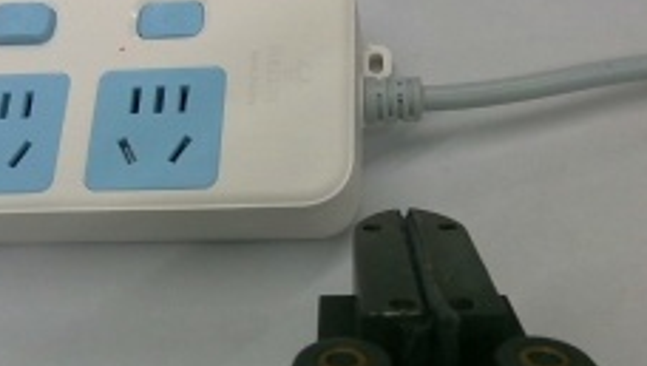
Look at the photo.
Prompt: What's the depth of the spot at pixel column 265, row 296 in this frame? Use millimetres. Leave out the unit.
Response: 172

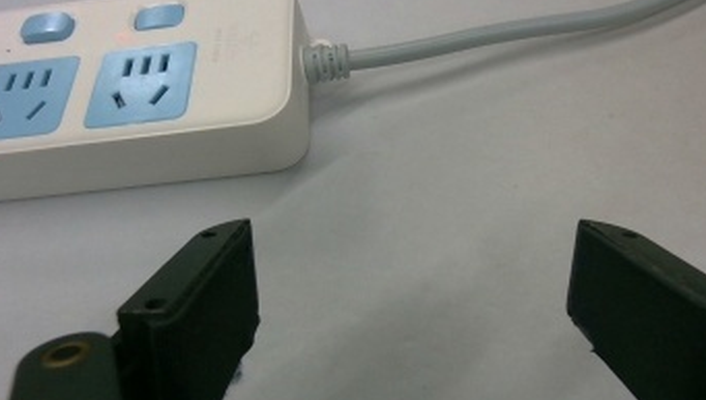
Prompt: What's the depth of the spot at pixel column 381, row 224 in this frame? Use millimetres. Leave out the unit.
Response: 152

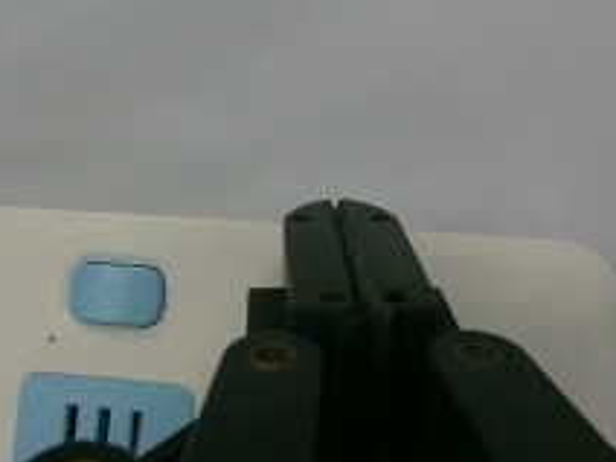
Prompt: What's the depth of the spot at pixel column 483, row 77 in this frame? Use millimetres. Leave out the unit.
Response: 150

